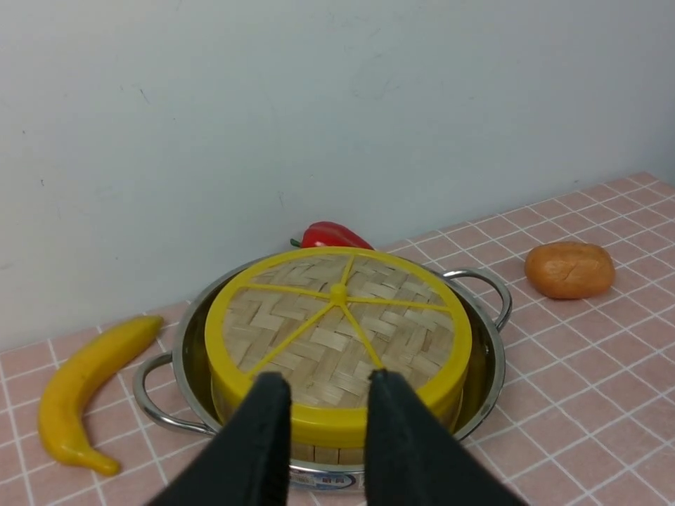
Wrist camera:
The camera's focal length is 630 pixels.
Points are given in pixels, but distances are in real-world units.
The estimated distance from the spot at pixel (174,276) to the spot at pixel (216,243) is 6 centimeters.
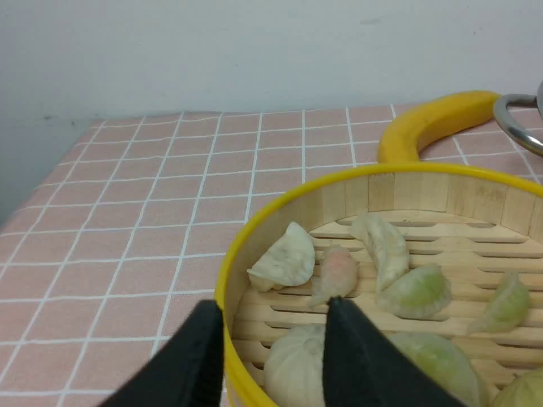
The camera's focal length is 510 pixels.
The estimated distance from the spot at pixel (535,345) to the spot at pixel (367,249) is 11 centimeters.
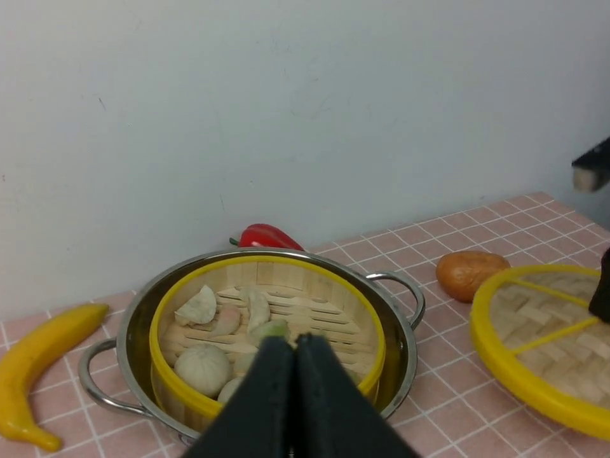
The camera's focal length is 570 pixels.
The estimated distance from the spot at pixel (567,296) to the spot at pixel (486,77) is 35 centimeters.
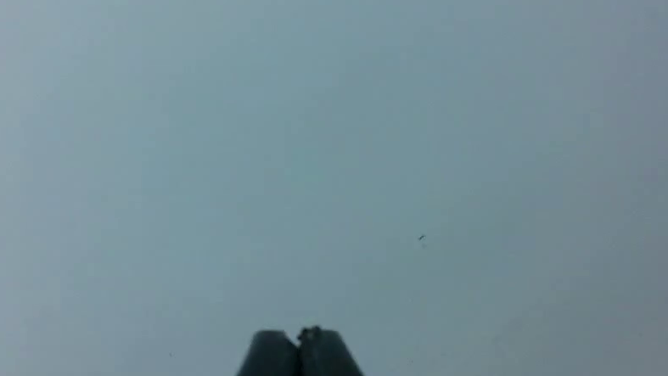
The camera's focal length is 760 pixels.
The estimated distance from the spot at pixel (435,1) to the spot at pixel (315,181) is 13 centimeters.
